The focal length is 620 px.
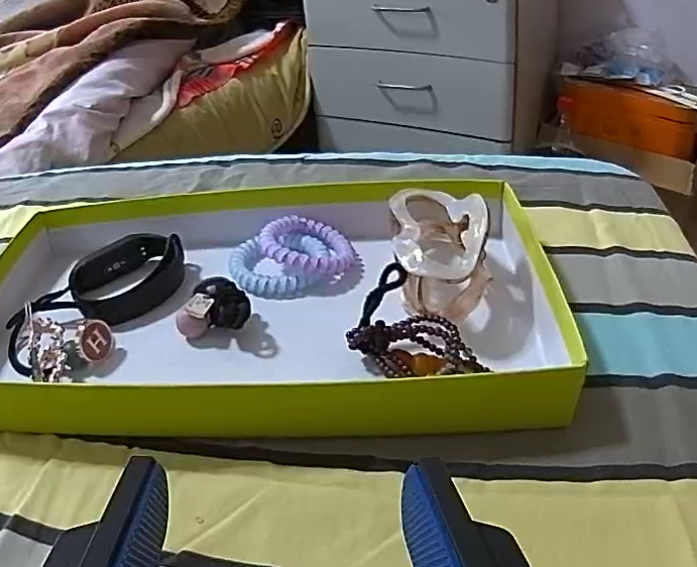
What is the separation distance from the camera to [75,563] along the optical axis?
0.08 m

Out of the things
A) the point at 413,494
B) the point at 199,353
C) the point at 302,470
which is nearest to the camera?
the point at 413,494

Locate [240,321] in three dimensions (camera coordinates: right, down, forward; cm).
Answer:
(-4.9, 1.7, 27.9)

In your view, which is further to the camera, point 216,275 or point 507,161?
point 507,161

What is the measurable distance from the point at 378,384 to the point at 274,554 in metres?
0.07

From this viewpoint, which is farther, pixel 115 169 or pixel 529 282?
pixel 115 169

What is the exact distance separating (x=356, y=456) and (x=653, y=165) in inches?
42.42

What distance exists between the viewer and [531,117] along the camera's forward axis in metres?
1.10

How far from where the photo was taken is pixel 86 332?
26.1cm

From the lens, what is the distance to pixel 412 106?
106.2cm

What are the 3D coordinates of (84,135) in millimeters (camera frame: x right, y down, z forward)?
(-338, -197, 740)

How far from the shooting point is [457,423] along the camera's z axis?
0.23 metres

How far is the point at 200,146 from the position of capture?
3.160ft

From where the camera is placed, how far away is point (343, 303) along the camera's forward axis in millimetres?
300

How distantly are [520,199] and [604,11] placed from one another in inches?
42.73

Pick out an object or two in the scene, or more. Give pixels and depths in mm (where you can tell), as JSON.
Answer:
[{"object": "dark bead bracelet", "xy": [417, 345]}, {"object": "pastel coil ties", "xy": [293, 254]}, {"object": "black wristband", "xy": [126, 272]}, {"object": "pink-bobble tie", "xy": [215, 315]}, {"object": "shell-like clip", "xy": [442, 247], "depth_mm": 274}]

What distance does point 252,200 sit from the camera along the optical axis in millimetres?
340

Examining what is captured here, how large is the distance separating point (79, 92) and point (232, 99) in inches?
11.40
